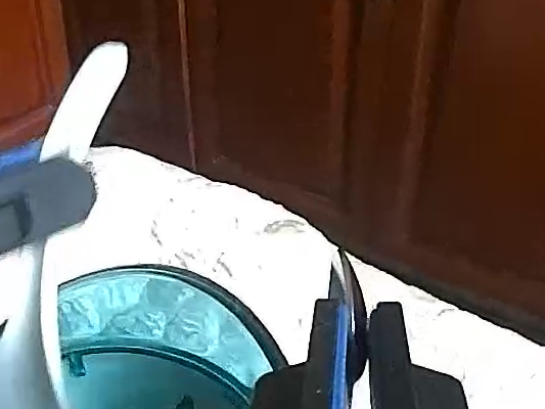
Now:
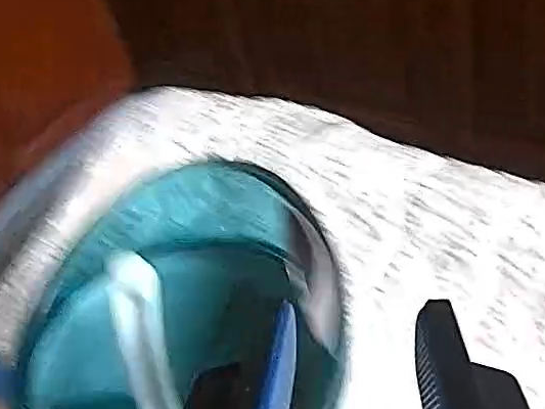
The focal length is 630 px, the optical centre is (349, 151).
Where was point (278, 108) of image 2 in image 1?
[227, 194]
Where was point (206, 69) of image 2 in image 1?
[147, 116]
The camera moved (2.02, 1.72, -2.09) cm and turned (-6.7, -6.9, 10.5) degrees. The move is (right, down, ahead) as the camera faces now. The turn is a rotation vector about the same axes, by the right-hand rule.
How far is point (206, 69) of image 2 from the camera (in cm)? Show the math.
Same point in image 1: (147, 116)
Lens distortion: too large to triangulate
Depth by eye: about 129.0 cm
